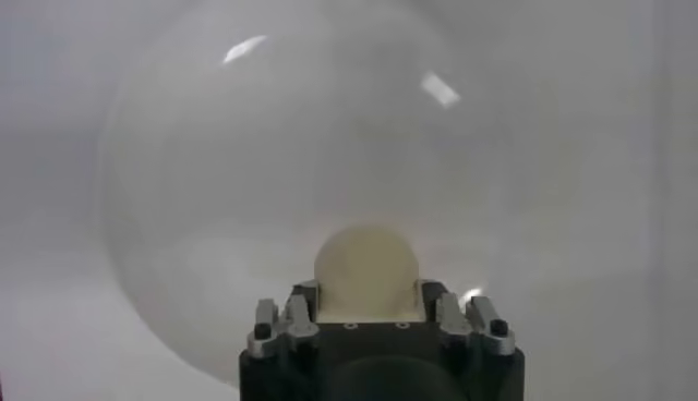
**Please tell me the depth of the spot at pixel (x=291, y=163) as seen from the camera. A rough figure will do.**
0.28 m

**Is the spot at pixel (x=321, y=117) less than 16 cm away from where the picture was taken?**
nope

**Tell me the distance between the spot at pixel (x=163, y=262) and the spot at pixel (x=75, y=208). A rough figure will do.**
0.07 m

